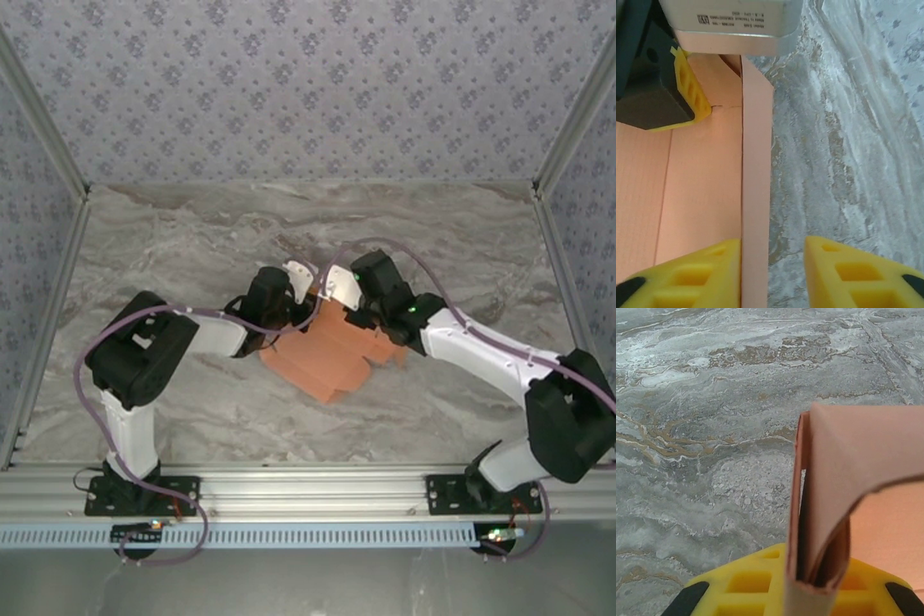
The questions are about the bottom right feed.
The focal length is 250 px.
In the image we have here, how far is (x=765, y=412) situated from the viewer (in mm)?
190

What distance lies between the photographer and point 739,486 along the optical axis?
0.16 metres

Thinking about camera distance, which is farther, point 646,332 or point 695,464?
point 646,332

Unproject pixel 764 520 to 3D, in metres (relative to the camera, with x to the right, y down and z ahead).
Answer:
(-0.003, 0.033, 0.145)

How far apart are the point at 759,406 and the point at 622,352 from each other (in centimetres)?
12.6

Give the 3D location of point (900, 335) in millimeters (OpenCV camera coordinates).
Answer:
(141, -138, 261)

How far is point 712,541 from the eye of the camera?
0.14 m

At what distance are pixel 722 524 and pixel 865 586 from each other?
9.7cm

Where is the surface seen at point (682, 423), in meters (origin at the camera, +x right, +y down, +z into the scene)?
(-0.061, -0.027, 0.181)

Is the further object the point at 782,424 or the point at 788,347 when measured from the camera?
the point at 788,347

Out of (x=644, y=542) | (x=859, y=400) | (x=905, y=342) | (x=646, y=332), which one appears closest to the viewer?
(x=644, y=542)

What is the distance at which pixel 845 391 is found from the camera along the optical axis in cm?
20.7

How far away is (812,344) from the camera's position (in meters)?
0.24

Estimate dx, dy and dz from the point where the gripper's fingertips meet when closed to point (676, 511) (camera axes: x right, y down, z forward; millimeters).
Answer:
(-62, -7, 54)

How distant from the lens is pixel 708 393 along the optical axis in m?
0.20

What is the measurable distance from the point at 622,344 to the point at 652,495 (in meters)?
0.15

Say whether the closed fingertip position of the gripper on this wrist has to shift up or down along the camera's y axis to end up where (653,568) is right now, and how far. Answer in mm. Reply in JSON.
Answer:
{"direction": "down", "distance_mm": 18}

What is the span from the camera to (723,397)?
0.20m

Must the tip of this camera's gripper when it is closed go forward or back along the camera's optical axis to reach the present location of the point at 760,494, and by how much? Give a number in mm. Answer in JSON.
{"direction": "forward", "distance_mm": 62}

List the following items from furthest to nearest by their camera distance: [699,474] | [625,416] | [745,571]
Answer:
1. [625,416]
2. [699,474]
3. [745,571]

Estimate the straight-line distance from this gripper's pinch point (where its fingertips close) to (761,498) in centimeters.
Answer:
6.3

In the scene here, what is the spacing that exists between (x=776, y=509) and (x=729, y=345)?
162 millimetres

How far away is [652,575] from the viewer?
0.13 meters

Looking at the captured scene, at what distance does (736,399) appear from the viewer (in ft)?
0.64

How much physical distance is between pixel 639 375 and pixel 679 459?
0.290 feet

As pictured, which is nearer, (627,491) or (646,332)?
(627,491)

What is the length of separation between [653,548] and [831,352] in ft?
0.71
